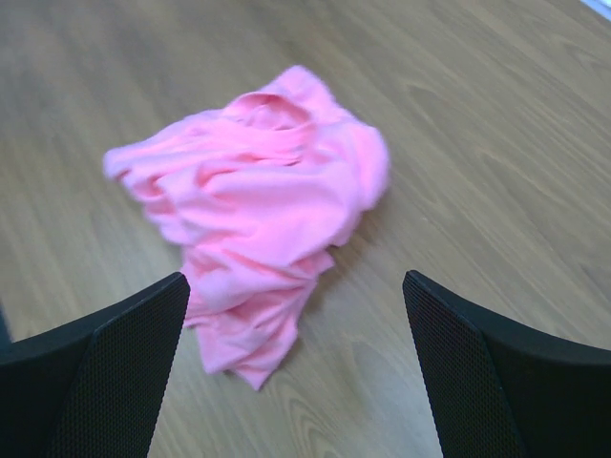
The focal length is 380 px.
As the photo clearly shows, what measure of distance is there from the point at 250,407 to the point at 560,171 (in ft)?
1.18

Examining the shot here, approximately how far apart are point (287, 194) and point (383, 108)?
18.2 cm

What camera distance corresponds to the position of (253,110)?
1.235ft

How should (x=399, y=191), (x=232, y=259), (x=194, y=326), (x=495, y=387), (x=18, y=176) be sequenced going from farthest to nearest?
1. (x=18, y=176)
2. (x=399, y=191)
3. (x=194, y=326)
4. (x=232, y=259)
5. (x=495, y=387)

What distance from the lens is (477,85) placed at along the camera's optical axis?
404 mm

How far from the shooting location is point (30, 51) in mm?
465

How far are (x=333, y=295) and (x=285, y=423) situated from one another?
110 millimetres

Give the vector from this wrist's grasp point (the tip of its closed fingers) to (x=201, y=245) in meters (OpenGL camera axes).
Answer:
(-0.077, 0.008, -0.145)

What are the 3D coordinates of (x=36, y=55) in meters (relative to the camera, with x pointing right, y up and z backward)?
(-0.335, 0.218, -0.462)

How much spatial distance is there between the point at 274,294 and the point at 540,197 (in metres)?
0.27

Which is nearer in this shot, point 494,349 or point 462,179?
point 494,349

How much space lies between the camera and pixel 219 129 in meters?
0.35

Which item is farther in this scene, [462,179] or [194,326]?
[462,179]

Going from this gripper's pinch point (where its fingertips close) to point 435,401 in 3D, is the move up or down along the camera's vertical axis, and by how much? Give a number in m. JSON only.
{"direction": "down", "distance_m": 0.033}

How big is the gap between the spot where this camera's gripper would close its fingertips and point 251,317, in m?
0.15

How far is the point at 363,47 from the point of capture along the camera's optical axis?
0.43m

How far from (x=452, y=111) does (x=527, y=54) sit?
0.386 ft

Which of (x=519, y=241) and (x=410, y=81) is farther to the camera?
(x=410, y=81)

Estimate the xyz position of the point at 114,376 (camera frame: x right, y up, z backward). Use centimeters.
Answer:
(-4.9, -3.7, -9.5)

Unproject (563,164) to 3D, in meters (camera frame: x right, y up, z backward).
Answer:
(0.250, 0.066, -0.364)

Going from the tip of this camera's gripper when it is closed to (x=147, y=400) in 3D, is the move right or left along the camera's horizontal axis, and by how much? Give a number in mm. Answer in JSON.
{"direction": "left", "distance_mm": 43}

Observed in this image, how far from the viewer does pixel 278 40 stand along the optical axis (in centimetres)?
44.4

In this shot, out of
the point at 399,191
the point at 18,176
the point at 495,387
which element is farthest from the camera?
the point at 18,176

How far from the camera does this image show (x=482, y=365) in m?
0.08

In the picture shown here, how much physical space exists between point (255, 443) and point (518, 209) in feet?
1.01

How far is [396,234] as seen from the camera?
0.35 metres

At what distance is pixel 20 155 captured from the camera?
410 millimetres
